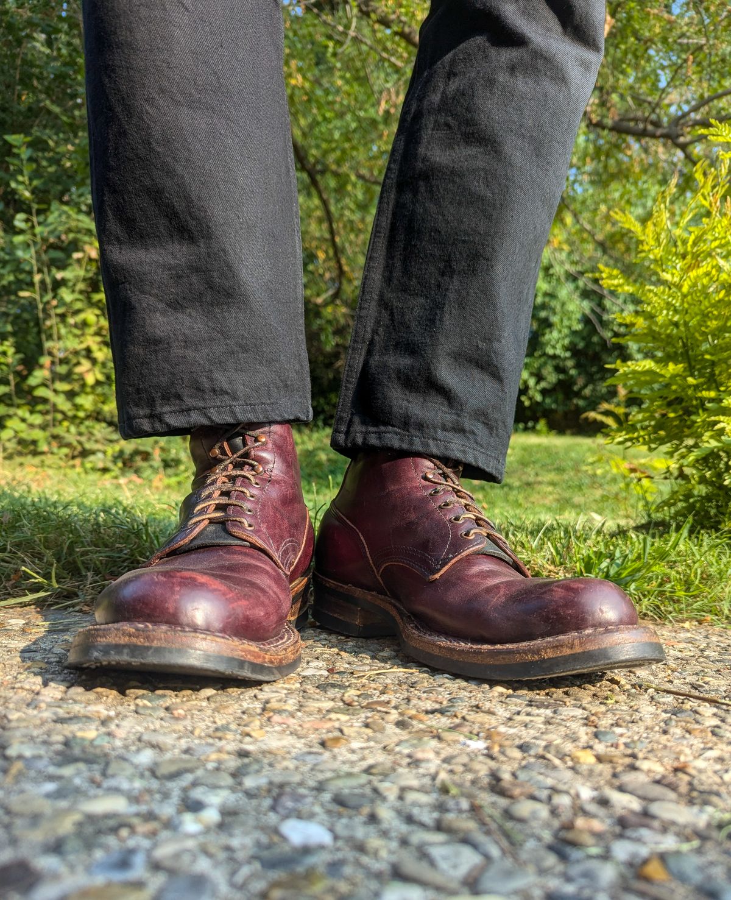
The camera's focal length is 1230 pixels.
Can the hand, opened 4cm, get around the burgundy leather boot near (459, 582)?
nope
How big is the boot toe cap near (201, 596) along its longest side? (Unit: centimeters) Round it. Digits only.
10
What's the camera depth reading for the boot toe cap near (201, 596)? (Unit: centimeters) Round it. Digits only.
64
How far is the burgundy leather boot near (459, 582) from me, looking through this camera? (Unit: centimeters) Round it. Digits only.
71
